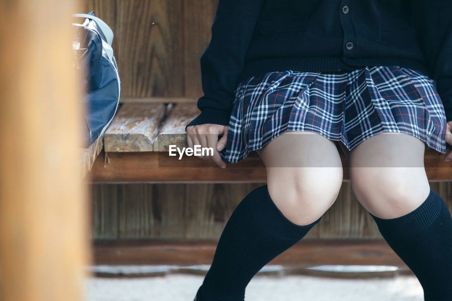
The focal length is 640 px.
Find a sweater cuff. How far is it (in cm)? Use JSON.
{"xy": [211, 117], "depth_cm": 114.6}
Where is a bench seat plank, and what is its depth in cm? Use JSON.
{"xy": [134, 128], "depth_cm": 120.6}
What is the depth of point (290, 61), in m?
1.158
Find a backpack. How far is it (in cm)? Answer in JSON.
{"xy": [96, 75], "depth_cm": 107.1}
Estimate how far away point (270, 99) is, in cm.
107.0
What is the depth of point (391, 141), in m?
1.010
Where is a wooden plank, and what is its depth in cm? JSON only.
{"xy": [209, 247], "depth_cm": 149.3}
